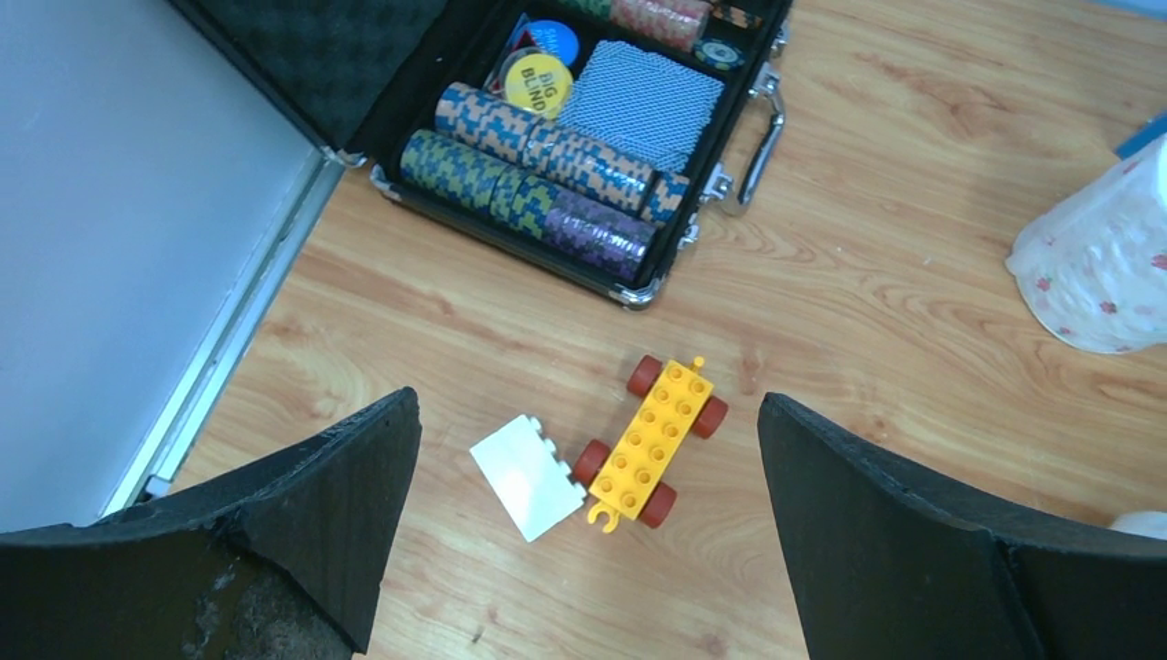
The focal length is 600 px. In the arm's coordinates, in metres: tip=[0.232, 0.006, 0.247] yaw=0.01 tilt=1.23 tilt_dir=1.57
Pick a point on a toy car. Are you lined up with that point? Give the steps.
Toy car: at (621, 470)
Spot straight below the gripper: (584, 483)
Error right in the image ≈ 0.022 m
Error up in the image ≈ 0.007 m
Image right, in the arm's axes = (cos(yaw), sin(yaw)) = (cos(0.01), sin(0.01)) = (1.000, 0.010)
Image up, in the arm's axes = (-sin(yaw), cos(yaw)) = (-0.010, 1.000)
Move = error right × image right + error up × image up = 0.022 × (1.000, 0.010) + 0.007 × (-0.010, 1.000) = (0.022, 0.007) m
New position = tip + move = (0.232, 0.006) + (0.022, 0.007) = (0.254, 0.013) m
Distance to move = √(0.022² + 0.007²) = 0.023 m
Lined up (within 0.02 m)? 0.023 ≥ 0.02, so no
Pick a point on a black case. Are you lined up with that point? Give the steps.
Black case: at (354, 62)
Spot straight below the gripper: (584, 483)
Error right in the image ≈ -0.151 m
Error up in the image ≈ 0.259 m
Image right, in the arm's axes = (cos(yaw), sin(yaw)) = (cos(0.01), sin(0.01)) = (1.000, 0.010)
Image up, in the arm's axes = (-sin(yaw), cos(yaw)) = (-0.010, 1.000)
Move = error right × image right + error up × image up = -0.151 × (1.000, 0.010) + 0.259 × (-0.010, 1.000) = (-0.154, 0.257) m
New position = tip + move = (0.232, 0.006) + (-0.154, 0.257) = (0.078, 0.263) m
Distance to move = √((-0.154)² + 0.257²) = 0.300 m
Lined up (within 0.02 m)? 0.300 ≥ 0.02, so no
